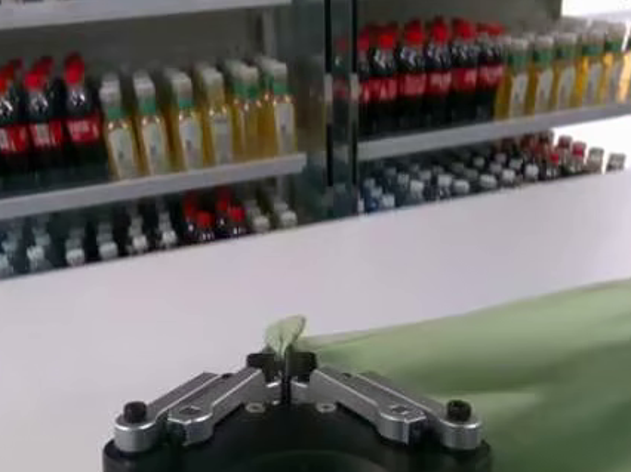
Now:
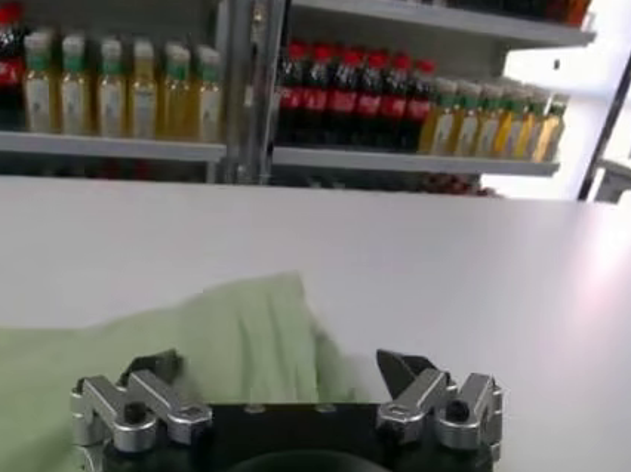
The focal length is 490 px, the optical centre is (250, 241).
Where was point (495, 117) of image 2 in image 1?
[571, 65]
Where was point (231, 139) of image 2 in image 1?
[312, 147]
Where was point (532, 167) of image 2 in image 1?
[616, 109]
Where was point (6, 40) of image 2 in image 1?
[83, 97]
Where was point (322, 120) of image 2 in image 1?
[396, 108]
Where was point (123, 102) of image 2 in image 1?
[201, 133]
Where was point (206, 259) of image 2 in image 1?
[413, 315]
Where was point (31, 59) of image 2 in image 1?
[109, 111]
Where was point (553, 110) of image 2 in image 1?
out of view
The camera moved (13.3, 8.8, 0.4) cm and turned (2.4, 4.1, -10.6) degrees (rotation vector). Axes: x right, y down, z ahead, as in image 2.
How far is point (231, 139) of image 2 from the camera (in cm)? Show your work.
In image 1: (312, 147)
Lens distortion: small
With the camera's turn undone = (312, 147) rotated by (-2.4, -4.1, 10.6) degrees = (291, 178)
Parallax in x = 291 - 231 = 60 px
Pixels from centre = 291 - 250 = 41 px
Depth = (focal length * move right - pixels from centre * move ahead) / parallax = (490 * 13.3 - 41 * 0.4) / 60 = (6517 - 16.4) / 60 = 6500.6 / 60 = 108.3 cm
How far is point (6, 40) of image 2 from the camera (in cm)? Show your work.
In image 1: (83, 97)
Lens distortion: small
With the camera's turn undone = (83, 97) rotated by (-2.4, -4.1, 10.6) degrees = (74, 84)
Parallax in x = 74 - 6 = 68 px
Pixels from centre = 74 - 250 = -176 px
Depth = (focal length * move right - pixels from centre * move ahead) / parallax = (490 * 13.3 - (-176) * 0.4) / 68 = (6517 - (-70.4)) / 68 = 6587.4 / 68 = 96.9 cm
